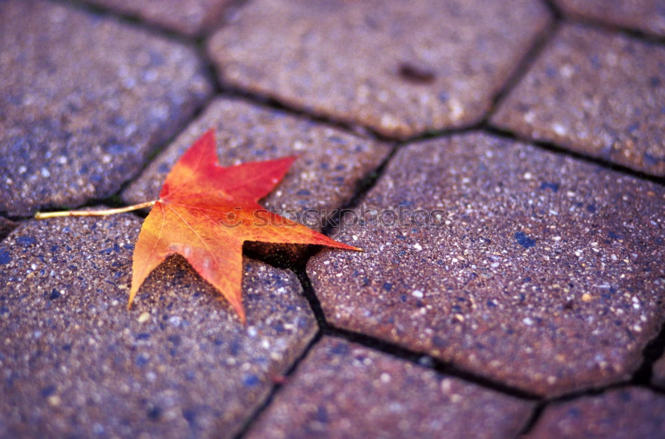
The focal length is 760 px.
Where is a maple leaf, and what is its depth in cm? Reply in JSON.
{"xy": [215, 219], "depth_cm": 34.1}
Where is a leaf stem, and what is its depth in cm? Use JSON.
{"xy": [94, 211], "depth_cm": 36.8}
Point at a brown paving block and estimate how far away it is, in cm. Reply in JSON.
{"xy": [276, 140], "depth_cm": 40.5}
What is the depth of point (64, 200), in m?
0.377
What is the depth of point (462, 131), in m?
0.411
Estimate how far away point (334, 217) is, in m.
0.368
